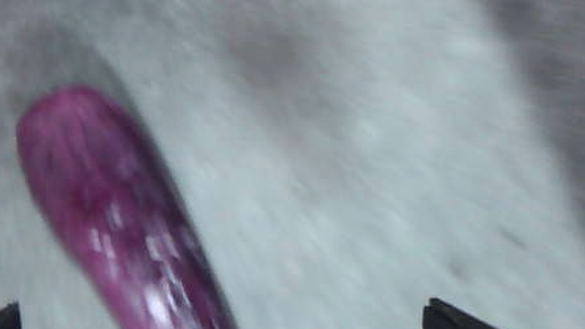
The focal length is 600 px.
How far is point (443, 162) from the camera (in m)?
0.226
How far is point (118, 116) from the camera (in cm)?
18.9
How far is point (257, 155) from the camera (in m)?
0.215
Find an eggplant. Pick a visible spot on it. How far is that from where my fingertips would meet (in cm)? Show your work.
Where the fingertips would meet: pixel (223, 321), depth: about 13.3 cm
Eggplant: pixel (141, 292), depth: about 17.6 cm
Forward = object depth - fingertip depth = 17.6 - 13.3 = 4.3 cm
Right of the fingertips: about -2.4 cm
Down from the fingertips: about 0.0 cm
Straight-line distance = sqrt(forward^2 + right^2 + down^2) = sqrt(4.3^2 + (-2.4)^2 + 0.0^2) = 4.9 cm
